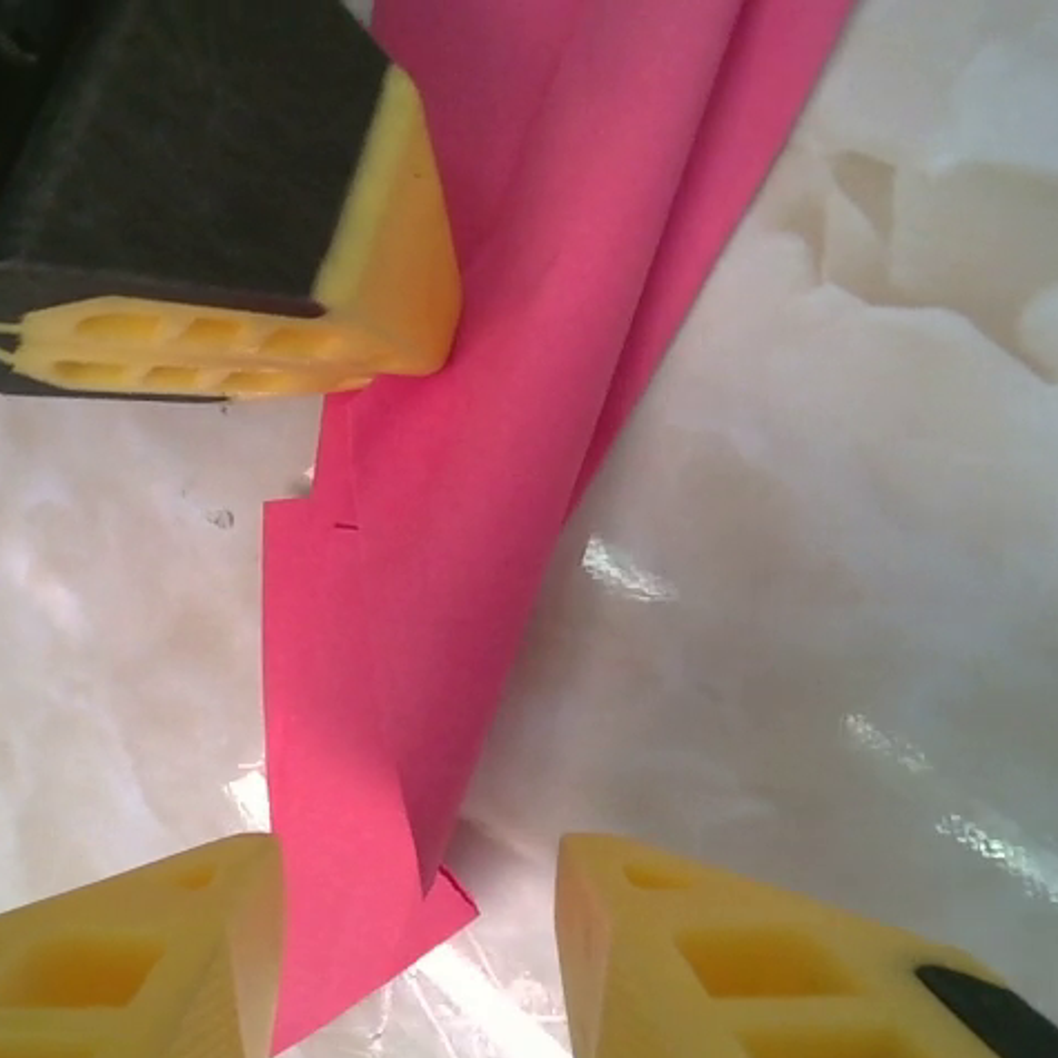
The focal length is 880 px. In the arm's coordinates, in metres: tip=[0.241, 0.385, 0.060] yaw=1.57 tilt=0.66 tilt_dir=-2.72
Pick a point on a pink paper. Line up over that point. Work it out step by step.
Pink paper: pixel (606, 132)
Spot straight below the gripper: (515, 807)
Offset right in the picture ≈ 0.019 m
Offset up in the picture ≈ 0.104 m
Picture right, in the arm's axes = (cos(yaw), sin(yaw)) = (cos(1.57), sin(1.57)) = (0.001, 1.000)
Picture up, in the arm's axes = (-sin(yaw), cos(yaw)) = (-1.000, 0.001)
Move = offset right * picture right + offset up * picture up = 0.019 * (0.001, 1.000) + 0.104 * (-1.000, 0.001) = (-0.104, 0.019) m
Goal = tip + move = (0.241, 0.385) + (-0.104, 0.019) = (0.137, 0.404) m
Length of the move = sqrt((-0.104)^2 + 0.019^2) = 0.106 m
Lined up before moving (within 0.02 m)? 0.106 >= 0.02, so no
